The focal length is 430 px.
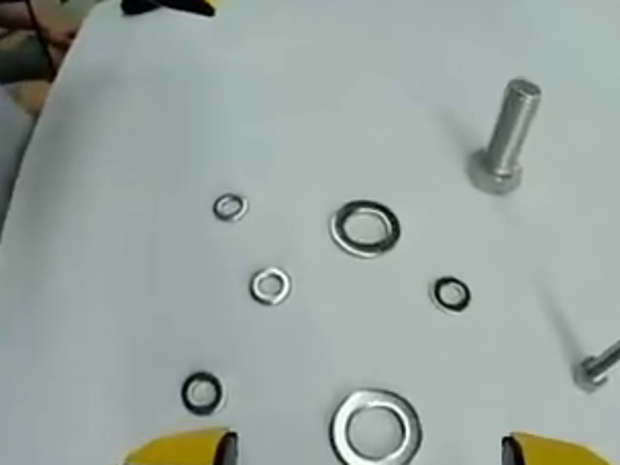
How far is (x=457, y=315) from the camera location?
0.599 ft

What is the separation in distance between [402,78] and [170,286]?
223mm

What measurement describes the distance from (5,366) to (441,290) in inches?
8.66

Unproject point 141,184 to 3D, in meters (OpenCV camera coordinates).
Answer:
(-0.100, -0.029, 0.243)

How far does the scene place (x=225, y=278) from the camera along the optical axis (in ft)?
0.65

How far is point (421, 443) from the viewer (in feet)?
0.48

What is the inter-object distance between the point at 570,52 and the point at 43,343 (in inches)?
19.48

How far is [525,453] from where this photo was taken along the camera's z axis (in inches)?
3.21

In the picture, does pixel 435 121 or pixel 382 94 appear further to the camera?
pixel 382 94

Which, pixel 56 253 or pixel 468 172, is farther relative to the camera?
pixel 468 172

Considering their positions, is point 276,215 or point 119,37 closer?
point 276,215

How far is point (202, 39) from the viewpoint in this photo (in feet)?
1.18

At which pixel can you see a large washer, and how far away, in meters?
(380, 431), 0.152 meters

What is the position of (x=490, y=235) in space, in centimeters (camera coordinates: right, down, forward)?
(9.3, 0.1, 21.1)

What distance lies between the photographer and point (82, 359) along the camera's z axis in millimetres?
174

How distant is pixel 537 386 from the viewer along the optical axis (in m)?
0.16

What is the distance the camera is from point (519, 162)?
247mm

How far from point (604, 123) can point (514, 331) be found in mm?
220
